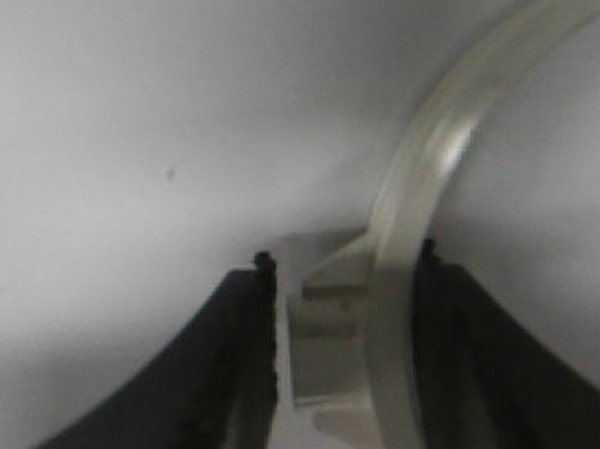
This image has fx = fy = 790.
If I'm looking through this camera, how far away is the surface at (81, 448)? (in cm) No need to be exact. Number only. 7
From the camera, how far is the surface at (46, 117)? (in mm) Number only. 130
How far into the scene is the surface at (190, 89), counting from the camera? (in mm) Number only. 130
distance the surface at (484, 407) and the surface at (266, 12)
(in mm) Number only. 72
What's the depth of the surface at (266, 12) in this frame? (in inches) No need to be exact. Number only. 5
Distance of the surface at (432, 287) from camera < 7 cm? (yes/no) no
